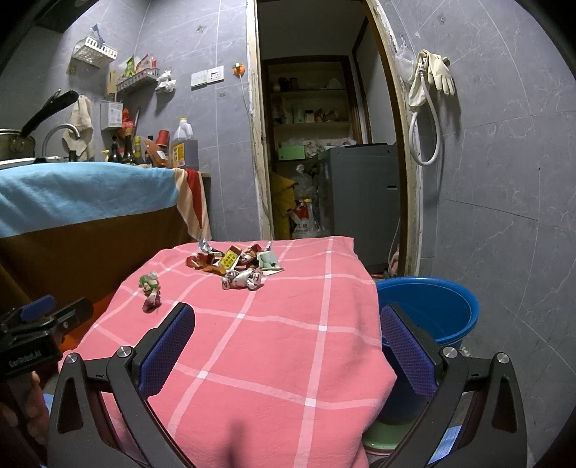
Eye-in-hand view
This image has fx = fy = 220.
**Question:** Say the depth of the surface at (388,287). Reply in plain English.
**Answer:** It's 483 mm away.

**Question:** Tell me the distance between the camera and the surface at (400,297). Reply in plain English.
**Answer:** About 481 mm from the camera.

**Question:** What distance is the surface at (385,291) from the camera at? Reply in plain English.
**Answer:** Somewhere near 483 mm.

**Question:** How far off is the surface at (385,291) from the surface at (400,297)? Reply in plain English.
**Answer:** They're about 50 mm apart.

**Question:** How far off is the surface at (209,102) from the surface at (369,375)? Reply in plain English.
**Answer:** Around 1115 mm.

**Question:** depth of the surface at (312,358)
Reply in plain English.
**Answer:** Roughly 206 mm from the viewpoint.

